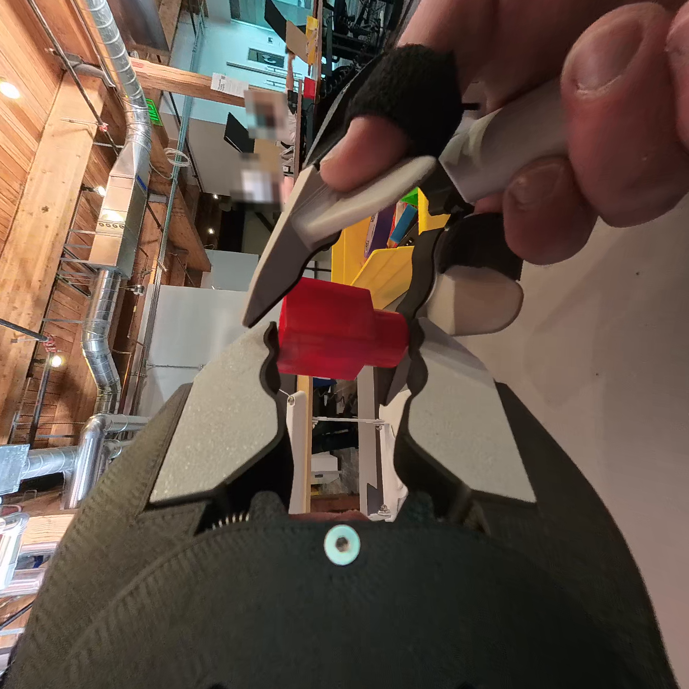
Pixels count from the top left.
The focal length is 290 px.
Input: I wonder if the point at (336, 436) is further away from the camera than the point at (323, 373).
Output: yep
Input: I wonder if the point at (308, 2) is further away from the camera than the point at (364, 425).
Output: yep
Input: I wonder if the point at (646, 438) is further away from the camera than the point at (373, 192).
Output: yep
Input: How far would I have to move to get from the point at (336, 436) to the point at (323, 373) in a straight line (inches)? Leave out the unit.
Output: 106.4
Input: distance camera the point at (3, 430)
(Unit: inches) Leave out the unit.
Output: 93.3
